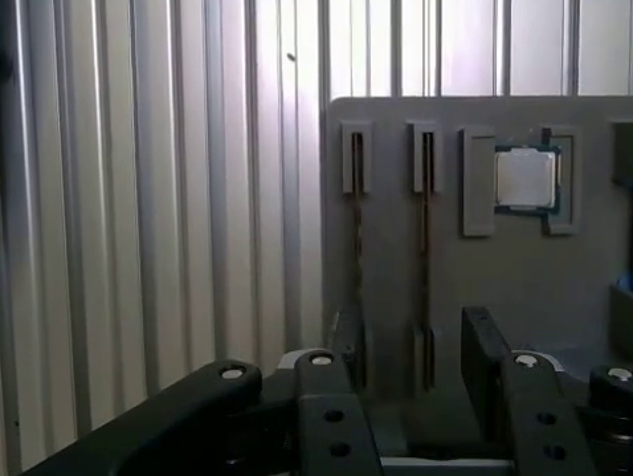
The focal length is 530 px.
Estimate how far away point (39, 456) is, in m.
0.296
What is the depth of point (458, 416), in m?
0.297
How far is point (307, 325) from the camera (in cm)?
29.8
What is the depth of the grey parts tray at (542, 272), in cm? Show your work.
Real size ≈ 17.2 cm
Edge pixels: (326, 247), (632, 247)
Size in pixels = 632 − 326 = 306 px
Distance from the camera = focal length × real size ÷ size in pixels = 530 × 17.2 ÷ 306 = 29.8 cm
